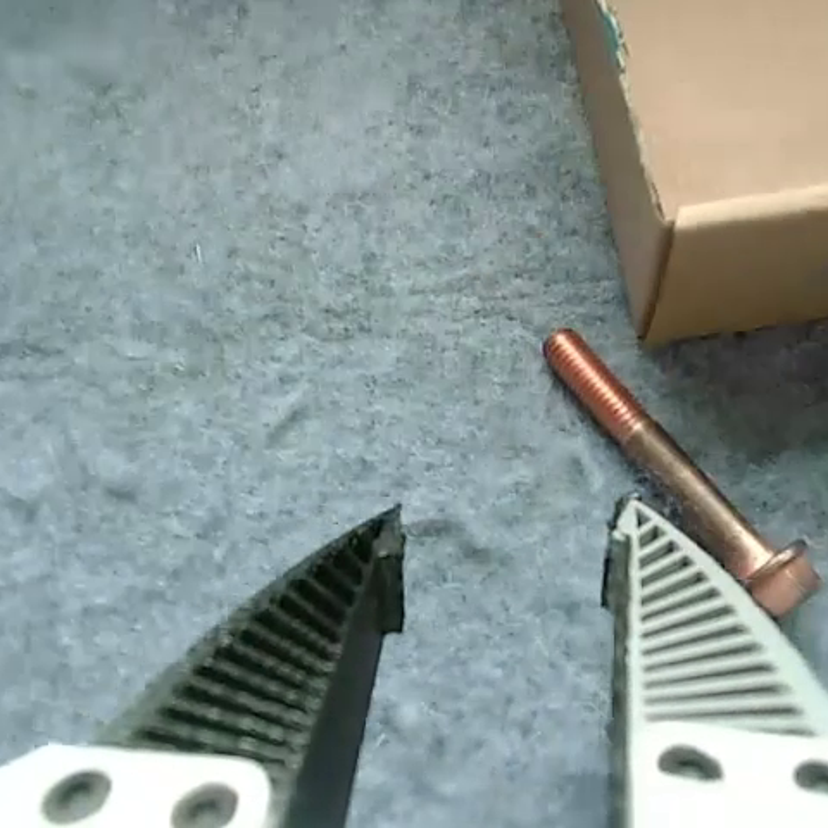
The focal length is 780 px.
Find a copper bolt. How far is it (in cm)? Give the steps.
Pixel: (780, 578)
Edges: (556, 332), (804, 598)
Size in the image = sqrt((804 - 556)**2 + (598 - 332)**2) = 364 px
True size ~ 7.4 cm
Depth = focal length * true size / size in the image = 780 * 7.4 / 364 = 15.9 cm
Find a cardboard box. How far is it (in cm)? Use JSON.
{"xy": [799, 154], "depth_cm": 18.6}
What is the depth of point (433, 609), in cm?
17.1
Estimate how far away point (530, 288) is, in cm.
18.8
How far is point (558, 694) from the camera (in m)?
0.162
